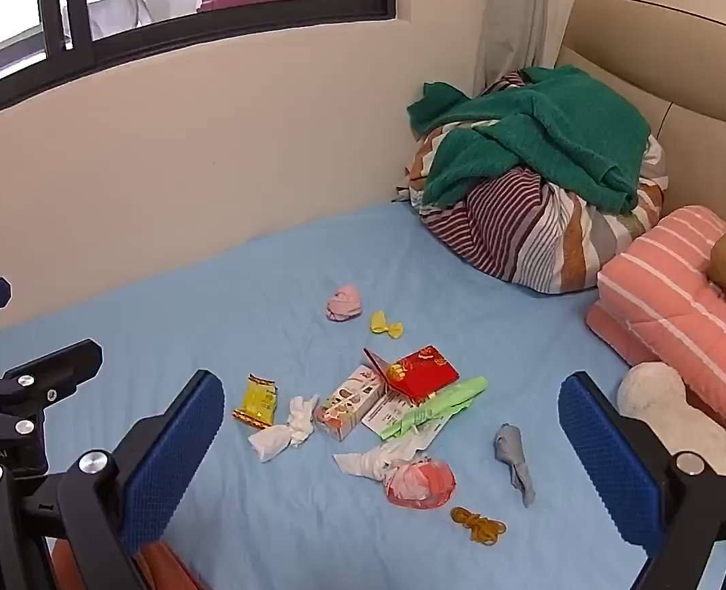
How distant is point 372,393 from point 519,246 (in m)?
0.384

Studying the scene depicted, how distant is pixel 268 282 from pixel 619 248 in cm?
73.5

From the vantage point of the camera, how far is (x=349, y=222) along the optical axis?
104.2 cm

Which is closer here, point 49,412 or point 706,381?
point 706,381

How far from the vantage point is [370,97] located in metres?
0.939

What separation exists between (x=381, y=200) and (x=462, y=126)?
0.342m

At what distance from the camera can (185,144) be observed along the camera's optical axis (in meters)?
0.805

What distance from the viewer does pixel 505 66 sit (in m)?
0.935

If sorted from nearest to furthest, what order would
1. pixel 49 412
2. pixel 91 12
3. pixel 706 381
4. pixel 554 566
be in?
pixel 554 566 → pixel 706 381 → pixel 49 412 → pixel 91 12

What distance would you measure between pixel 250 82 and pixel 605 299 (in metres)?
0.824

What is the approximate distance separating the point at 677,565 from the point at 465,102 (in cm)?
111.5

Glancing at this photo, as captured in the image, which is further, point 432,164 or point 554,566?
point 432,164

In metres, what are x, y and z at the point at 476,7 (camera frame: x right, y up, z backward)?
(0.292, 0.759, -0.885)

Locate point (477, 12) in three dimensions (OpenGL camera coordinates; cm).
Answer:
(29.8, 75.1, -89.9)

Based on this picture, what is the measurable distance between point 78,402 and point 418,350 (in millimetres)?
646

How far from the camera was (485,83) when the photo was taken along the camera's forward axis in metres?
1.013

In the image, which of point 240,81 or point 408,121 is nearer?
point 240,81

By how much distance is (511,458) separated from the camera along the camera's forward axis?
1.721 feet

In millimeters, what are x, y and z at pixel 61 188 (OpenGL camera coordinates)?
(-659, 211, -709)

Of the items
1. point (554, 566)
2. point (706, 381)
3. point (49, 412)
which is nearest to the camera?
point (554, 566)

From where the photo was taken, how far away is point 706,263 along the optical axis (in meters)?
0.531

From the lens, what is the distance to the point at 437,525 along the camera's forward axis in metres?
0.483

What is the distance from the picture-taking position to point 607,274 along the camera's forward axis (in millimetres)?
611
